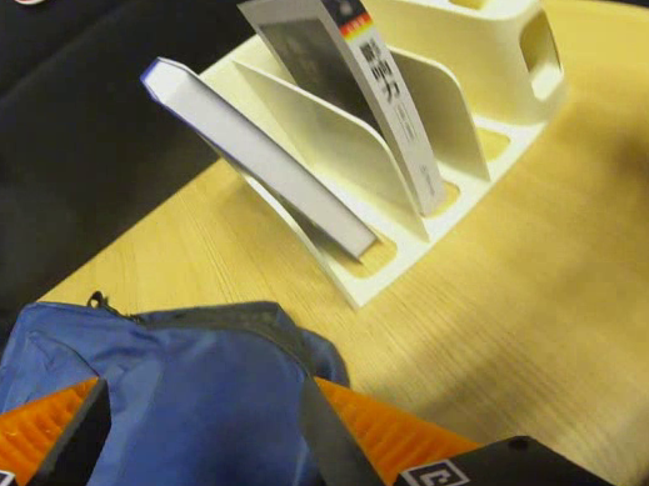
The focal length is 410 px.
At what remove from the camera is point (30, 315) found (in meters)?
0.388

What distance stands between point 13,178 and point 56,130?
114mm

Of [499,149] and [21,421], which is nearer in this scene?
[21,421]

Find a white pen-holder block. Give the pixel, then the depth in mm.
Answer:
(472, 36), 336 mm

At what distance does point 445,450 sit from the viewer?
97 mm

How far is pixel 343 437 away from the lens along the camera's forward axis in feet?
0.355

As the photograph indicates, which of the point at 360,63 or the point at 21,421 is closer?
the point at 21,421

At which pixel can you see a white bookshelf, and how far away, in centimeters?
(444,108), 32.5 centimeters

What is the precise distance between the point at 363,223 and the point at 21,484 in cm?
33.6

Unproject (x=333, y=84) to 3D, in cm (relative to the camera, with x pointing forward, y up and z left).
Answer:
(33.2, 15.7, -1.5)

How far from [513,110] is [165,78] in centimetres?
34.7

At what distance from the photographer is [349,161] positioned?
0.378 m

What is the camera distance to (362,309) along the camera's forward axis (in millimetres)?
344

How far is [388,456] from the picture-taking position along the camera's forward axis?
96 mm

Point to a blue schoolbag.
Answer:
(184,455)

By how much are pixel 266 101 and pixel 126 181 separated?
29.9 cm

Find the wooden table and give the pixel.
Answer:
(622, 267)

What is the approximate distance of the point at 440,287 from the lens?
0.324 meters

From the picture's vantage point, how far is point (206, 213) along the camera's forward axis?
1.865ft

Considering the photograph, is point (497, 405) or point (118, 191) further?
point (118, 191)

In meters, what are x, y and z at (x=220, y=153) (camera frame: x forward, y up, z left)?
(0.273, 0.074, 0.073)
